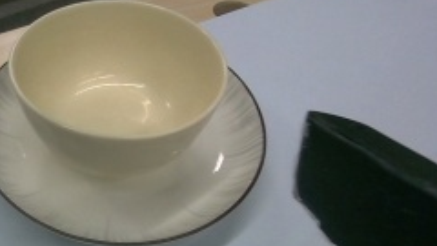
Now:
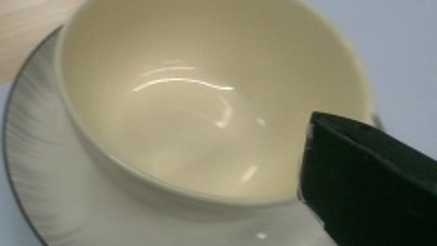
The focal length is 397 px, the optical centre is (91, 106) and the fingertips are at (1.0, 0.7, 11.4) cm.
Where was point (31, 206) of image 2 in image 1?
out of view
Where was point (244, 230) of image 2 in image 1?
[162, 180]
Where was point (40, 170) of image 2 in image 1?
[5, 154]
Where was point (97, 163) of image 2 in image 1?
[49, 144]
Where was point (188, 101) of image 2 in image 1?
[115, 98]
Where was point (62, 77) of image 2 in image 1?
[16, 80]
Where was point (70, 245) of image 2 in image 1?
[29, 201]
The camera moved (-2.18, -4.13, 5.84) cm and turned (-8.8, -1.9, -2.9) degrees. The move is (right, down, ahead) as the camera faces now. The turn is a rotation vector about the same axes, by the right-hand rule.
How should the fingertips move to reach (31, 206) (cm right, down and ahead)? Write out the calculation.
In image 1: out of view, so can't triangulate
Estimated depth ~ 16.8 cm
Right of the camera = (x - centre x) * depth / focal length = (31 - 91) * 16.8 / 397 = -2.5 cm
Down from the camera = (y - centre y) * depth / focal length = (206 - 106) * 16.8 / 397 = 4.2 cm
From the fingertips = (right, down, depth) - fingertips = (-2.5, 4.2, 16.8) - (1.0, 0.7, 11.4) = (-3.5, 3.5, 5.4) cm
Between the fingers? no
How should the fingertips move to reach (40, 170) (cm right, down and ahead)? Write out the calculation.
In image 1: (5, 154)
Lens distortion: small
Without the rotation = (5, 154) rotated by (8.8, 1.9, 2.9) degrees = (18, 89)
Shift in y = 89 - 170 = -81 px
Pixels from centre = 89 - 106 = -17 px
Depth = (focal length * move down - pixels from centre * move ahead) / shift = (397 * (-4.13) - (-17) * 5.84) / (-81) = (-1639.61 - (-99.28)) / (-81) = -1540.33 / (-81) = 19.0 cm
Right of the camera = (x - centre x) * depth / focal length = (40 - 91) * 19.0 / 397 = -2.4 cm
Down from the camera = (y - centre y) * depth / focal length = (170 - 106) * 19.0 / 397 = 3.1 cm
From the fingertips = (right, down, depth) - fingertips = (-2.4, 3.1, 19.0) - (1.0, 0.7, 11.4) = (-3.4, 2.4, 7.6) cm
Between the fingers? no
